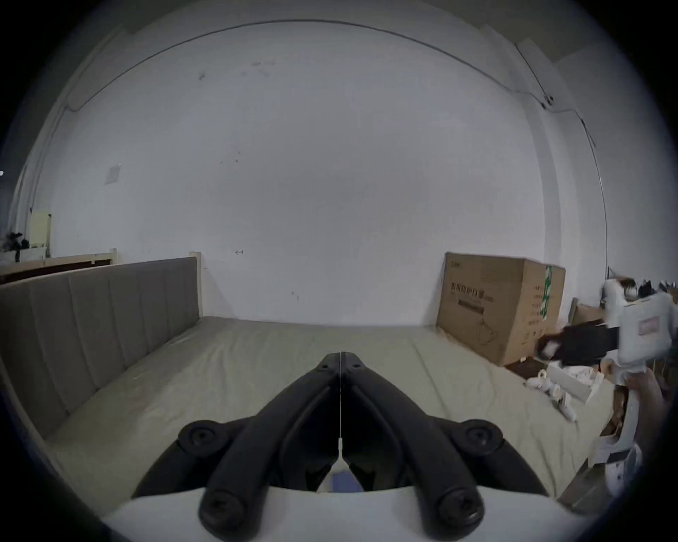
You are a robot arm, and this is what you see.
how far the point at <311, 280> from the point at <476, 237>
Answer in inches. 46.3
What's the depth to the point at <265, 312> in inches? 43.4
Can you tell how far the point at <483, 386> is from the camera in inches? 20.8
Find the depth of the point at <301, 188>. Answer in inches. 41.3
